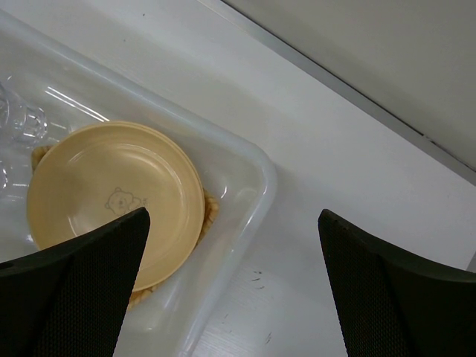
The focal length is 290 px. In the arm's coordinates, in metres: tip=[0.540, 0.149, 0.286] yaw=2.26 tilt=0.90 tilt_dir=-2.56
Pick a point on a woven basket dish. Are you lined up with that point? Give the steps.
Woven basket dish: pixel (210, 214)
Where the gripper would land if lowered straight down: (215, 195)
Gap right in the picture: about -0.008 m
Gap up in the picture: about -0.022 m
Picture right, in the arm's axes = (cos(yaw), sin(yaw)) = (cos(2.26), sin(2.26)) = (-0.636, 0.772)
Picture up, in the arm's axes = (-sin(yaw), cos(yaw)) = (-0.772, -0.636)
Move = gap right * picture right + gap up * picture up = -0.008 * (-0.636, 0.772) + (-0.022) * (-0.772, -0.636) = (0.022, 0.008) m
Target = tip + move = (0.540, 0.149) + (0.022, 0.008) = (0.562, 0.157) m
Length of the move = sqrt(0.022^2 + 0.008^2) = 0.023 m
Lined up (within 0.02 m)? 0.023 >= 0.02, so no
